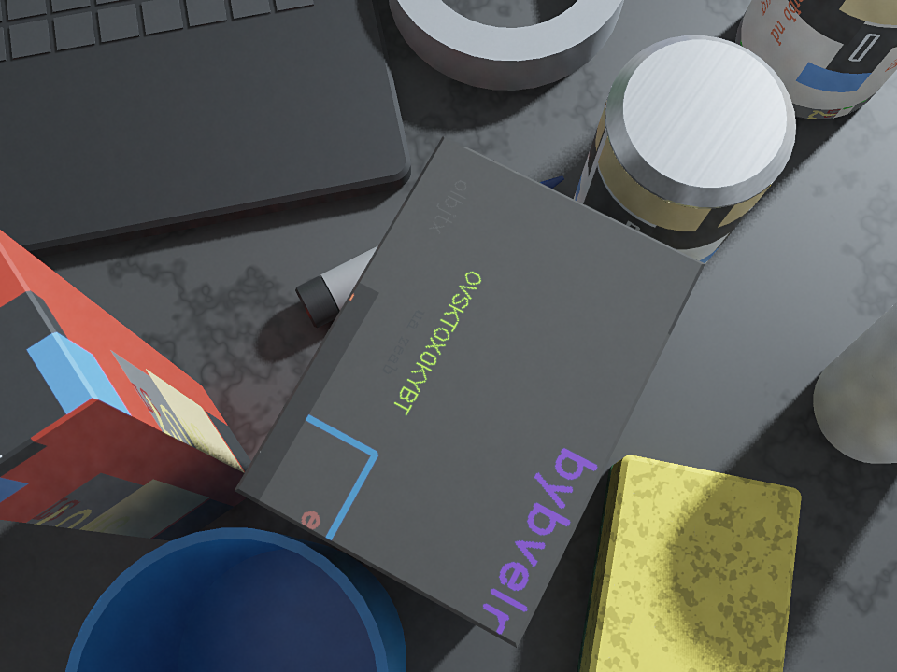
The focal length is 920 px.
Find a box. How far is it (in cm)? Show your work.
Pixel: (474, 387)
Edges: (375, 568), (563, 194)
Apparent size = sqrt((563 - 375)**2 + (568 - 194)**2) = 419 px
Physical size ~ 9.5 cm
Depth = focal length * physical size / apparent size = 920 * 9.5 / 419 = 20.9 cm
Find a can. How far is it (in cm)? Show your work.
Pixel: (689, 142)
Edges: (607, 98), (773, 179)
Apparent size = sqrt((773 - 607)**2 + (179 - 98)**2) = 185 px
Physical size ~ 5.1 cm
Depth = focal length * physical size / apparent size = 920 * 5.1 / 185 = 25.4 cm
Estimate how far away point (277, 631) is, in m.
0.344
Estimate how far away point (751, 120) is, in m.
0.254
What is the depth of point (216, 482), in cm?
30.7
